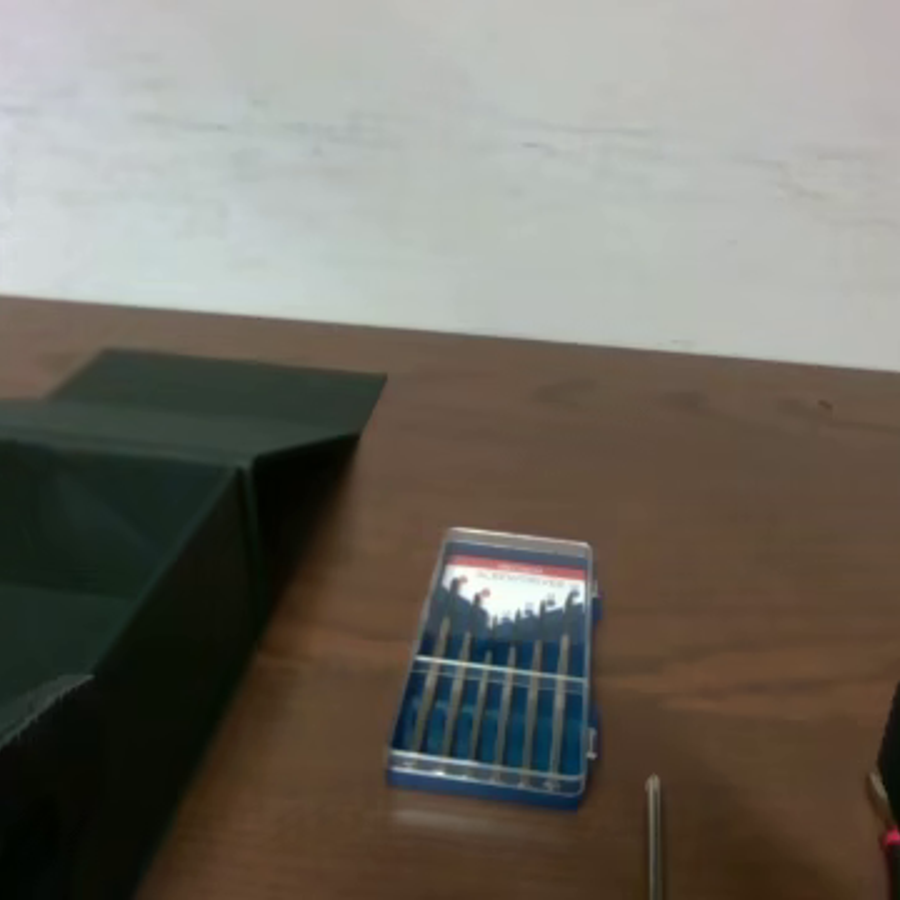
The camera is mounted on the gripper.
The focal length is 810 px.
What is the full left/right, up/down, forward/back move of the jaws toward the screwdriver at 653,838? A rough figure will do. Write numbers in words.
Right: fifty-four millimetres, then down: one hundred fifty-nine millimetres, then forward: one hundred nineteen millimetres
